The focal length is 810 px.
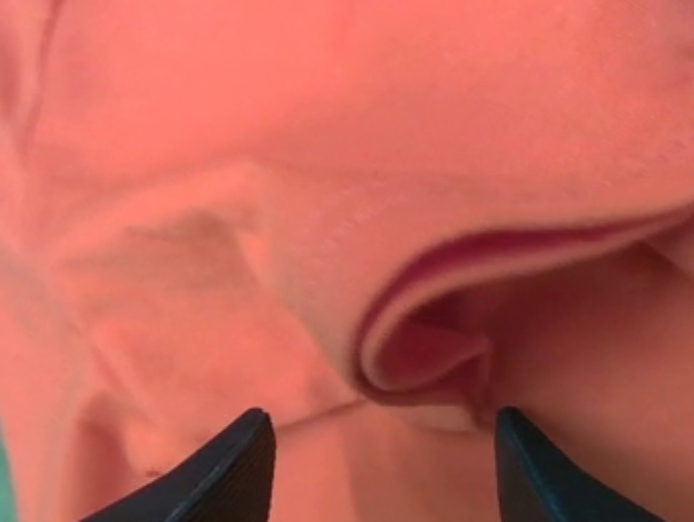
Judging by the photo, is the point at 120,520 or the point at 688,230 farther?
the point at 688,230

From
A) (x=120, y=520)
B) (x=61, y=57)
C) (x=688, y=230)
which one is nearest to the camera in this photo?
(x=120, y=520)

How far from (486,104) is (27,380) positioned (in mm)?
150

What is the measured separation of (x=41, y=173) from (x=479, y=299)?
11.7cm

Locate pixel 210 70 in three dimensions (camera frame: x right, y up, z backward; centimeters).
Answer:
(-3.0, 4.2, -18.6)

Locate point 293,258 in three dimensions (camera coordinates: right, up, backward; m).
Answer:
(-0.007, 0.000, -0.115)

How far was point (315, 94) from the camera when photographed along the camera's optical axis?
6.58 inches

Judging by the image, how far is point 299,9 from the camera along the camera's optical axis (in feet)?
0.557

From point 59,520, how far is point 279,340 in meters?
0.091

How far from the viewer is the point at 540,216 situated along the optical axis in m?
0.101

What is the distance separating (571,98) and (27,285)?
0.470 feet

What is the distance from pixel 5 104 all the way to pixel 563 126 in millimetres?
149

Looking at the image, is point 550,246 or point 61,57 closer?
point 550,246

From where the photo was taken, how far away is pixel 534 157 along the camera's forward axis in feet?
0.452

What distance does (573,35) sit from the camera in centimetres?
13.6

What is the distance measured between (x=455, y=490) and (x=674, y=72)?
0.291ft

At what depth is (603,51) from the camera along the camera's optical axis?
13.3cm

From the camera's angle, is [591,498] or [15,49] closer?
[591,498]

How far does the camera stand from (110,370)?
187mm

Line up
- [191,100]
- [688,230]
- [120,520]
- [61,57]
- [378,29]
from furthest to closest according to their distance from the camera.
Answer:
[61,57] > [191,100] > [378,29] > [688,230] > [120,520]

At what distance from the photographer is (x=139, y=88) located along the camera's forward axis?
19.9cm

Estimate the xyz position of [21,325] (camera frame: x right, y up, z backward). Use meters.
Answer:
(-0.086, -0.018, -0.219)

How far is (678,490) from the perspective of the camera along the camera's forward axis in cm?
13.1
